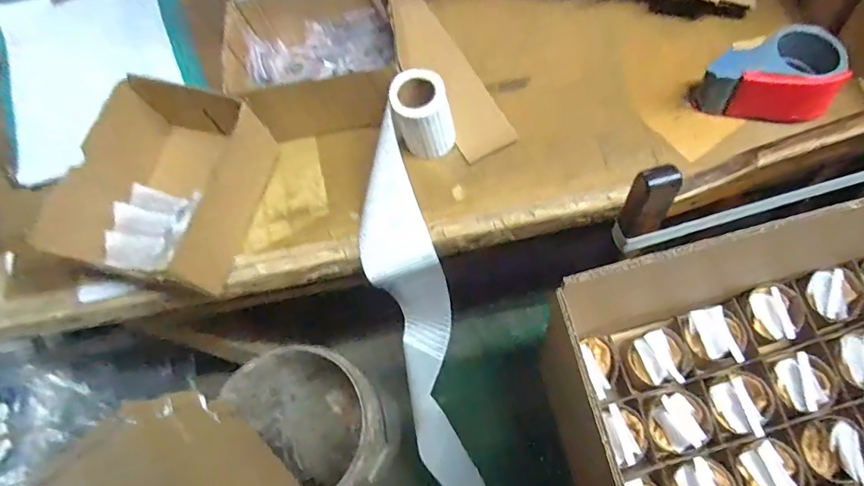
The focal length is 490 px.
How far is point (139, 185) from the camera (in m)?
0.49
